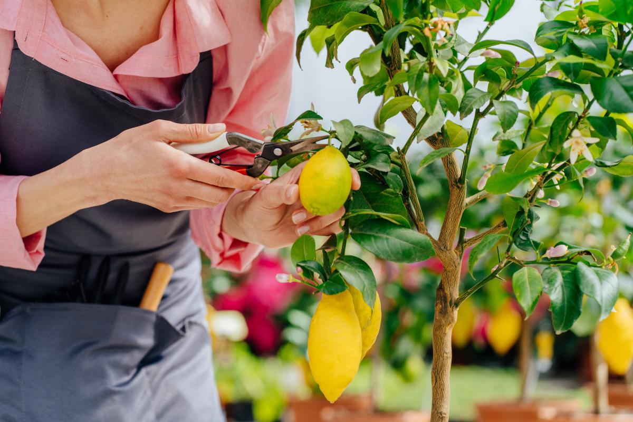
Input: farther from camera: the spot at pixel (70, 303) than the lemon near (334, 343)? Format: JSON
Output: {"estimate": true}
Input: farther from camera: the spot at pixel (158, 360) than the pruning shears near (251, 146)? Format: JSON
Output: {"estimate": true}
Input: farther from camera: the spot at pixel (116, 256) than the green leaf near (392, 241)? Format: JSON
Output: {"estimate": true}
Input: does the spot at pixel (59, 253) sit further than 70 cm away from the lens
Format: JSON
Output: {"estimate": true}
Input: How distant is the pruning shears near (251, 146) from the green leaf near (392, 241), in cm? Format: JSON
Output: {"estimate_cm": 20.8}
